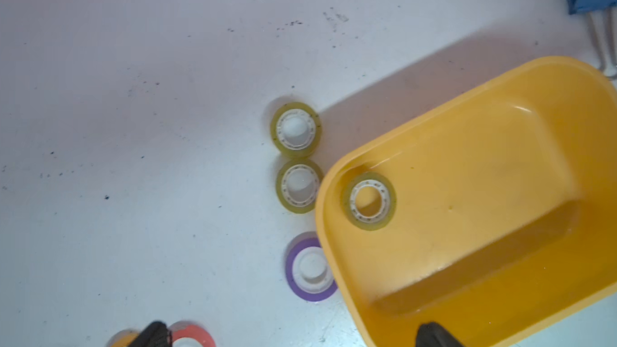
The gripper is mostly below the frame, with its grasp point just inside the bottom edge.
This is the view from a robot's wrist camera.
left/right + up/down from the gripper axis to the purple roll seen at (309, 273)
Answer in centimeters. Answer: right: 1.9 centimeters and down: 12.2 centimeters
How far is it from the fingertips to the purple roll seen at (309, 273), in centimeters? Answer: 19.4 centimeters
